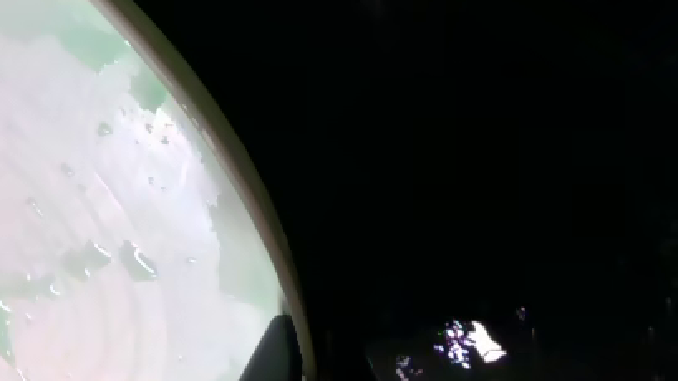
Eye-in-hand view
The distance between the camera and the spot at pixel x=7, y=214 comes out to 0.11 m.
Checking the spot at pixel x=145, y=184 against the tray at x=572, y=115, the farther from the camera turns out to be the spot at pixel x=145, y=184.
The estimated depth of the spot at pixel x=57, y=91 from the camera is 0.09 m.
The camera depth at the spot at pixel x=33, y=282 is 0.11 m.
